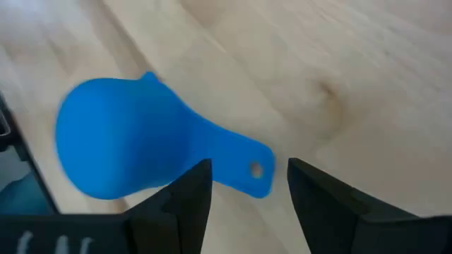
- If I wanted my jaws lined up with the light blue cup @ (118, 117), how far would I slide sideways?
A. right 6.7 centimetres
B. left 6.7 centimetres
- B
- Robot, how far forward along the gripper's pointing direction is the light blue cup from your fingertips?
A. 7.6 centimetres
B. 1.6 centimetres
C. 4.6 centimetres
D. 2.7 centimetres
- B
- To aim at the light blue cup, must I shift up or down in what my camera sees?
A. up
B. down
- A
